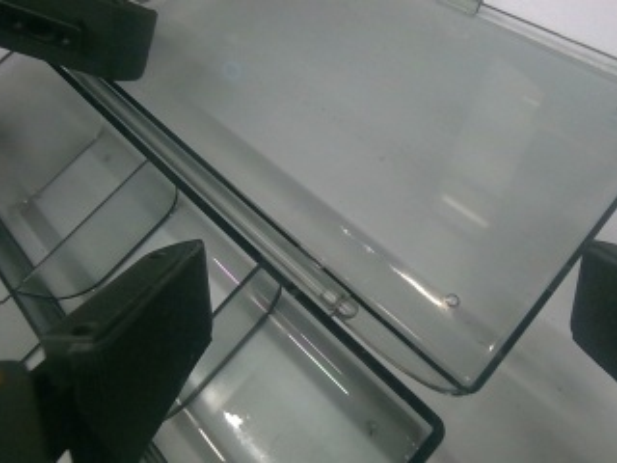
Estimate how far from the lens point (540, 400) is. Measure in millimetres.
107 millimetres.
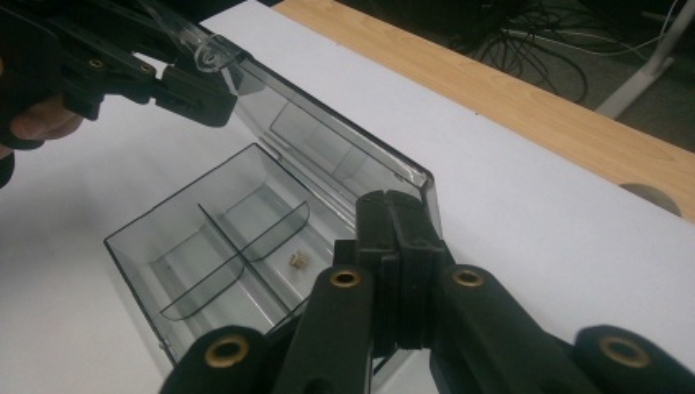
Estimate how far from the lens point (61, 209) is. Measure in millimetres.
313 millimetres.
